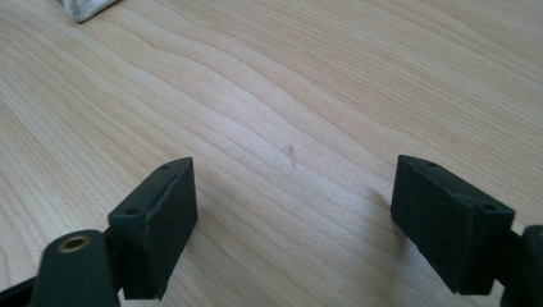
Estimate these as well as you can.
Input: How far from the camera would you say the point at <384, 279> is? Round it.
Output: 4 in
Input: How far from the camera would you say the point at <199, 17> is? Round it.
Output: 6 in
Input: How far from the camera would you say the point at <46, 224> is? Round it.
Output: 4 in
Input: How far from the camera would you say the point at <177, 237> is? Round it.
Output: 3 in
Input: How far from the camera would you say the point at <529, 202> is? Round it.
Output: 4 in
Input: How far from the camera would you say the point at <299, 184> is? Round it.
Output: 4 in
